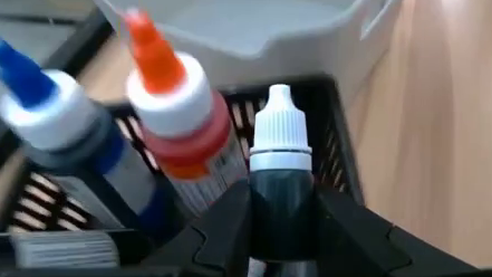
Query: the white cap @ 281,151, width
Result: 1.5 cm.
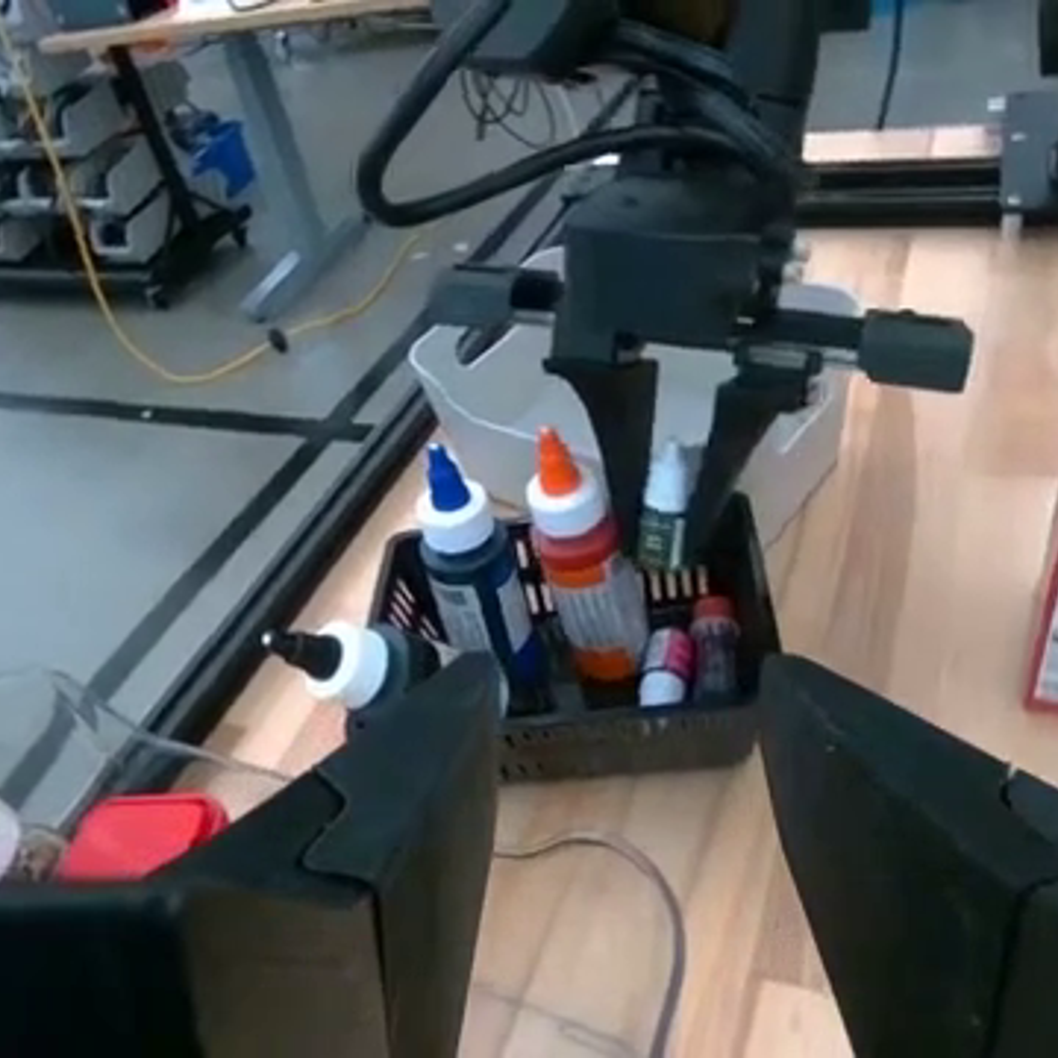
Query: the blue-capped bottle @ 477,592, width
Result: 3.3 cm.
